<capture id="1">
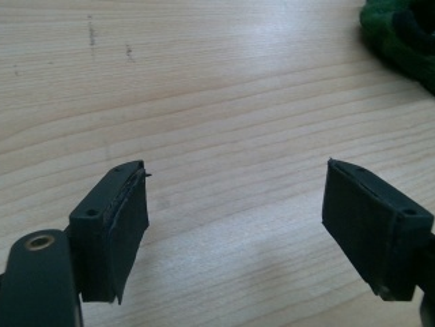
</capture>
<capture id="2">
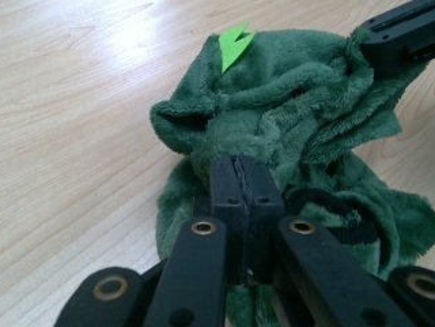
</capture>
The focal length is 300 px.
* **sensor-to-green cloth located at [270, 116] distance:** 5.5 inches
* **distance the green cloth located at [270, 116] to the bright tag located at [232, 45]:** 2.0 inches
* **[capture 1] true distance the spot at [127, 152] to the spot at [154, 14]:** 4.3 inches
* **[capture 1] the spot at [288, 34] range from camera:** 8.1 inches
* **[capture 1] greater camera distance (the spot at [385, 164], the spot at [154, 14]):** The spot at [154, 14]
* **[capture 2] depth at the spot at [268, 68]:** 6.1 inches
